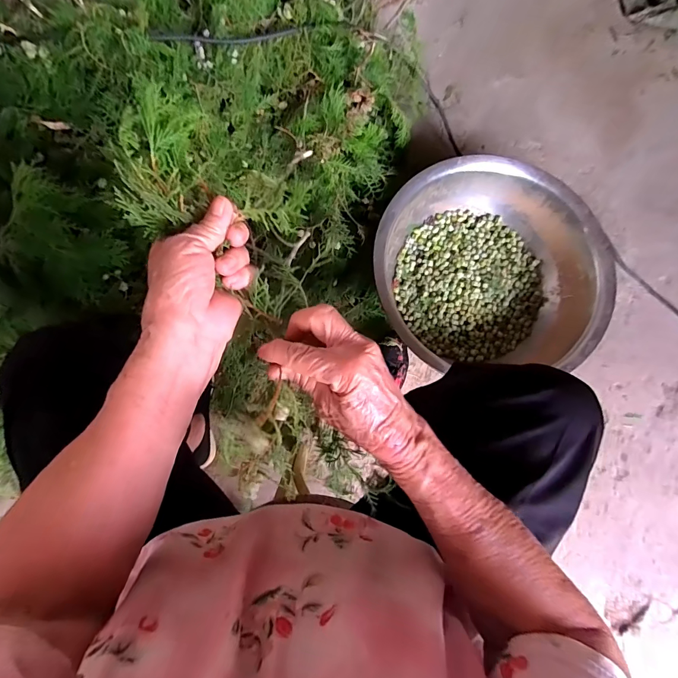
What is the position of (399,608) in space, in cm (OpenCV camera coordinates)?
(4.0, 17.9, 25.1)

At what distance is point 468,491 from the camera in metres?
0.287

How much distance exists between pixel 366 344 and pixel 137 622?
22.4cm

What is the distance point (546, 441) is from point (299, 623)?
27.0 cm

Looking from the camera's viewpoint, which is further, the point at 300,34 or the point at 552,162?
the point at 552,162

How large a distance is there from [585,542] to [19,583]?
35.25 inches

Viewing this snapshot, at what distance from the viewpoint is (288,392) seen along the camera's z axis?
27.3 cm

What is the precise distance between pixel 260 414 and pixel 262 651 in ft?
0.466

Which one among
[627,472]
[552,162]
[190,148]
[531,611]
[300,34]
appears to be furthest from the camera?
[552,162]

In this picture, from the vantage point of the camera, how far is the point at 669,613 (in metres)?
0.720

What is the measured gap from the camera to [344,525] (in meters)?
0.359

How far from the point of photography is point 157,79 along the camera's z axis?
24.47 inches

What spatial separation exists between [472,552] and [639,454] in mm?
737

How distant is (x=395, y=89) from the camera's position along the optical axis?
81.5cm

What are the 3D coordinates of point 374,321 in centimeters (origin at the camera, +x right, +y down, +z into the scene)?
(7.5, -3.7, 79.9)

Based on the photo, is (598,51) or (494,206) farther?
(598,51)

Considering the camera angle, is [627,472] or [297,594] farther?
[627,472]

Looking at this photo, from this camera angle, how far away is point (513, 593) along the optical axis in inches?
10.05

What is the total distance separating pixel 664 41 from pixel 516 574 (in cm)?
134.2

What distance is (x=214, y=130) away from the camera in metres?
0.677

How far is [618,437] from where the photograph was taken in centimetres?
78.5

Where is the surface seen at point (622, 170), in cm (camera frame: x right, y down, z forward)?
(67.8, -40.4, 90.3)

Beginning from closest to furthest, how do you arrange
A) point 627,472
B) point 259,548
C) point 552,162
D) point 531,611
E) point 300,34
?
point 531,611
point 259,548
point 300,34
point 627,472
point 552,162
